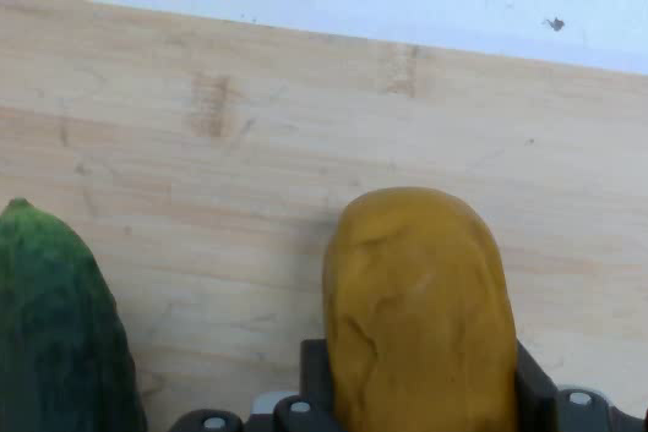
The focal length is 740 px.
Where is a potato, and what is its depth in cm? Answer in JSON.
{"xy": [418, 312], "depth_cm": 16.4}
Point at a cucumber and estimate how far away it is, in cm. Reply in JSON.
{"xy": [70, 428], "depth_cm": 18.9}
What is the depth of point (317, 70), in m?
0.26
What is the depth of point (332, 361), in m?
0.17
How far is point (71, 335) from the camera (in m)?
0.20
